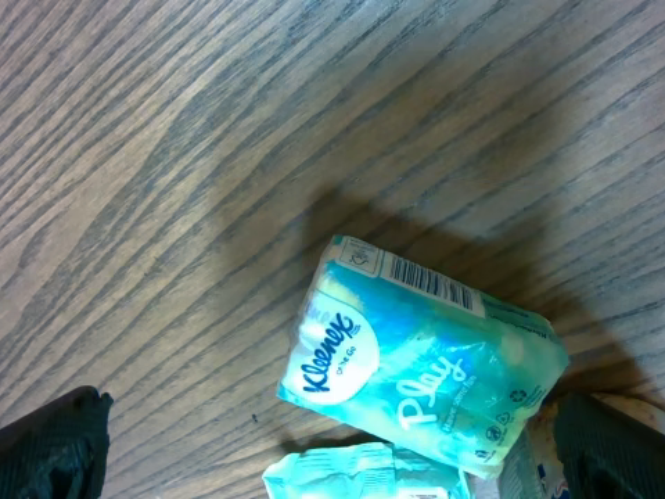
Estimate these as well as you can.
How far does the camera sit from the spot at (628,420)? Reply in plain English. The camera is 0.075 metres from the spot at (628,420).
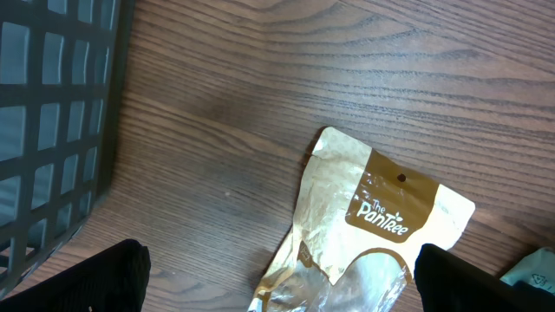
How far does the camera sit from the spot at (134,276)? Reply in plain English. The camera is 0.093 metres from the spot at (134,276).
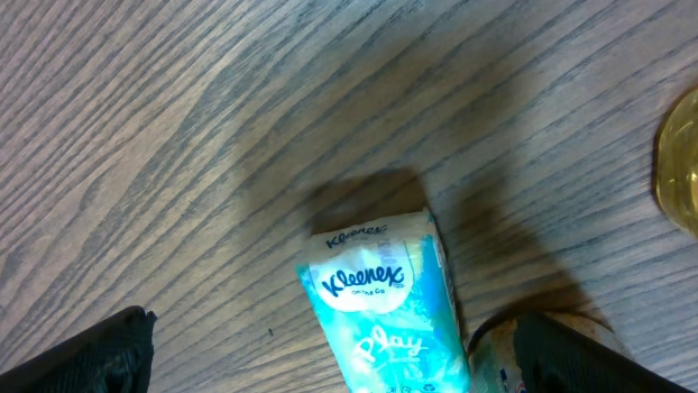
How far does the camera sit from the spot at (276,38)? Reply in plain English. The camera is 0.129 metres from the spot at (276,38).
